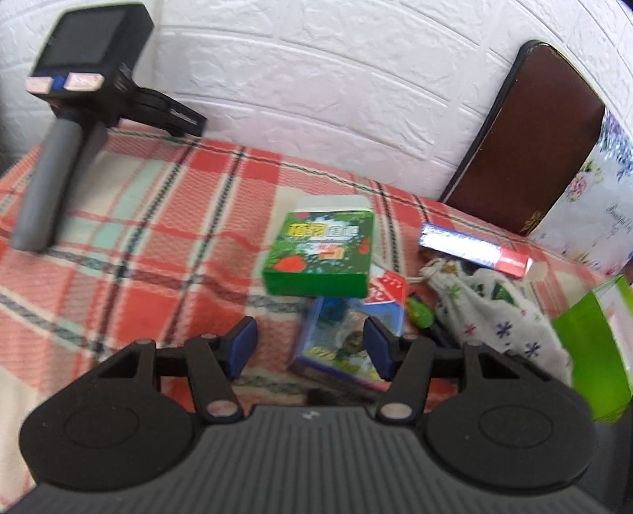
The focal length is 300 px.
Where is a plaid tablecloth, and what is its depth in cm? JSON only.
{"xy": [166, 244], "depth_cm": 17.8}
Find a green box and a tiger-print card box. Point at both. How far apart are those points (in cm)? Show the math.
Green box: pixel (320, 252), depth ≈ 16.4 cm
Tiger-print card box: pixel (347, 339), depth ≈ 15.6 cm
Gap across the image ≈ 5.0 cm
Depth gap = 16.4 - 15.6 = 0.8 cm
Distance = √(gap across the image² + depth gap²) = √(5.0² + 0.8²) = 5.1 cm
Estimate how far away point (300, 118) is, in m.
0.29
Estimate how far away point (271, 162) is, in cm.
27.9
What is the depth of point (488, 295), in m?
0.16
